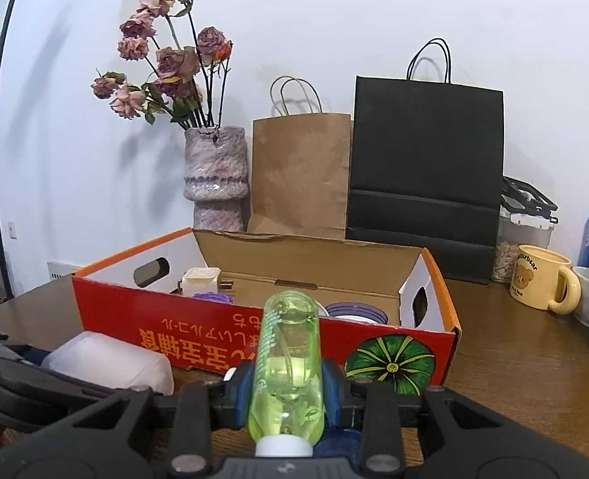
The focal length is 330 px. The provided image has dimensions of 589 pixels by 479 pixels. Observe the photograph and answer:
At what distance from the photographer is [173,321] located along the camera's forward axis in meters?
0.233

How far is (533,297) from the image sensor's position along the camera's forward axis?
1.280ft

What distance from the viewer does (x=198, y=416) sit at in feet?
0.225

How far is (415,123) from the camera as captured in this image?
0.492m

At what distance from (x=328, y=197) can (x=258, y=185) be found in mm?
155

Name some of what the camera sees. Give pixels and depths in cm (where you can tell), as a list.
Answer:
- black bag (426, 176): 49.9 cm
- brown bag (302, 172): 61.6 cm
- bear mug (542, 283): 38.0 cm
- vase (215, 176): 61.9 cm
- red box (198, 323): 22.6 cm
- clear green bottle (289, 345)

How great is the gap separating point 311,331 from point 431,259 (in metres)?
0.245

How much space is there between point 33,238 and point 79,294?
1.265 m

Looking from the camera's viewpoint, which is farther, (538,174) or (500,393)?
(538,174)

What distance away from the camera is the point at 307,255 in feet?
1.433

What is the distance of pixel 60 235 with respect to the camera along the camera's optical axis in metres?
1.029

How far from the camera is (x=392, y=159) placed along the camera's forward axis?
51.5 centimetres

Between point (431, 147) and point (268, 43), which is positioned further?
point (268, 43)

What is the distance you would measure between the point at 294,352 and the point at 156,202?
31.97 inches

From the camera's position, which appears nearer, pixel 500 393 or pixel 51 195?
pixel 500 393

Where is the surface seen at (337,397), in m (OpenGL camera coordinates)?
(0.014, -0.049, -0.095)

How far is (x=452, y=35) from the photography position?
51.6 centimetres

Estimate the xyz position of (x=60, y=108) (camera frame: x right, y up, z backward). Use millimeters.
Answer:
(-830, 514, -908)
